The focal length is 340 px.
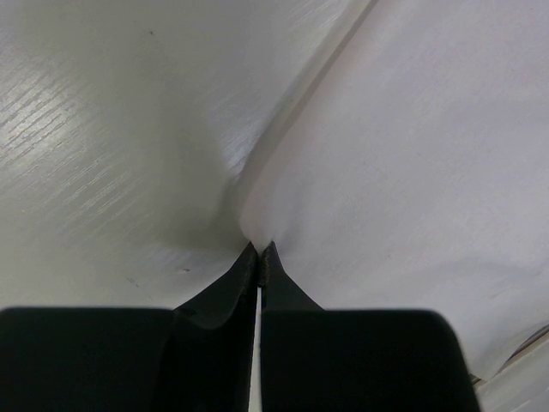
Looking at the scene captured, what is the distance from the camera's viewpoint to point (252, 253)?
5.08 inches

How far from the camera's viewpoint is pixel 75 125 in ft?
0.34

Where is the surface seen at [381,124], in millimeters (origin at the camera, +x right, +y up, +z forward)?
(43, 35, 136)

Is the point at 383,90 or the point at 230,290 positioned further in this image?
the point at 383,90

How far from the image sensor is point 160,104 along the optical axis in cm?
10.7

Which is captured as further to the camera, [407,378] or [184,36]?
[184,36]

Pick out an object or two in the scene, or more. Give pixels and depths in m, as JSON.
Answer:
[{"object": "cloth", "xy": [413, 172], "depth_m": 0.155}]

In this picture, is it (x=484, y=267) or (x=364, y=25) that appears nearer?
(x=364, y=25)

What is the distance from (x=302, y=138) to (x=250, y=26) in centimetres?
4.3

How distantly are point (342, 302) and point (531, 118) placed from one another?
0.13 m

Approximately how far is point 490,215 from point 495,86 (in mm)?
78

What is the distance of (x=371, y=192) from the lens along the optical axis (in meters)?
0.15

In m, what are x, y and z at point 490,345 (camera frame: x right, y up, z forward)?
(0.186, -0.118, 0.288)

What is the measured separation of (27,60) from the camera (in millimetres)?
91

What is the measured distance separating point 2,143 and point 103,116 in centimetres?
3.0

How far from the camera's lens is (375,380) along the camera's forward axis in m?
0.03

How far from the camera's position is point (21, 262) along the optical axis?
0.390 ft

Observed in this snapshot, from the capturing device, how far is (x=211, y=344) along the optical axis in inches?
1.83
